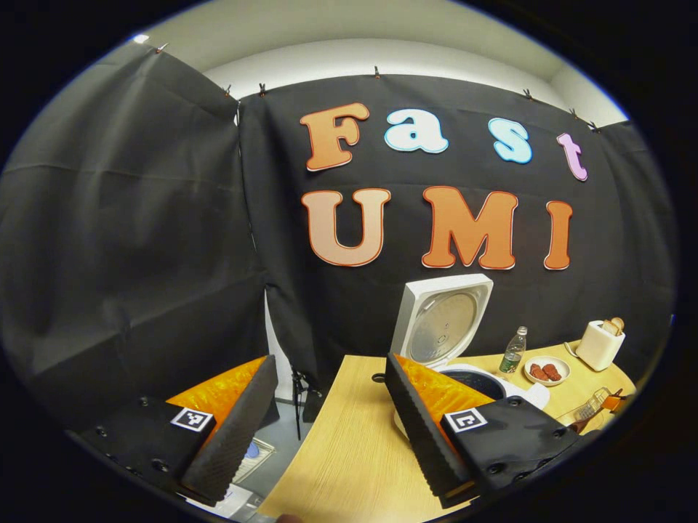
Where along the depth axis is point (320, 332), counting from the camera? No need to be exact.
roughly 103 cm
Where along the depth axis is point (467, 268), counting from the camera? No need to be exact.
roughly 74 cm
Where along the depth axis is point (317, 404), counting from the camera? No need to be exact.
roughly 105 cm
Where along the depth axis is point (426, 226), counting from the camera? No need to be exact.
roughly 75 cm
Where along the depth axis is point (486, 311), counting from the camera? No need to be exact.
roughly 75 cm
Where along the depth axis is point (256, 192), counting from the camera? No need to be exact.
roughly 88 cm
